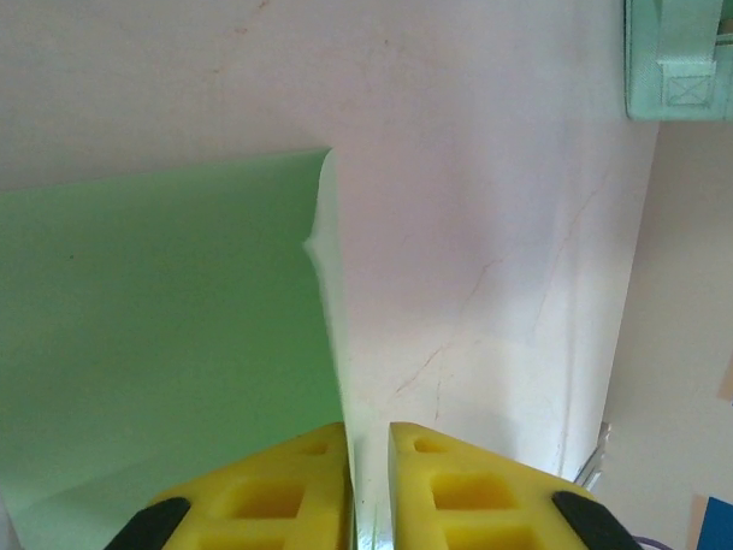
The distance from the camera to the spot at column 406, row 129 is 16.6 cm.
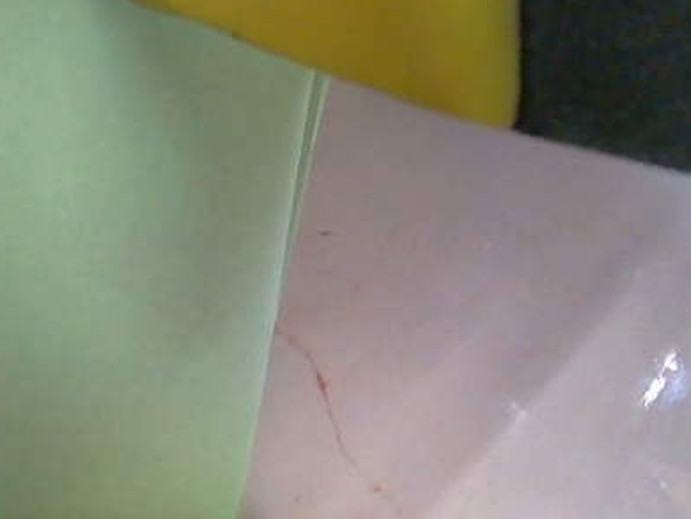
The distance from the camera to the spot at column 75, row 284 is 6.7 cm.
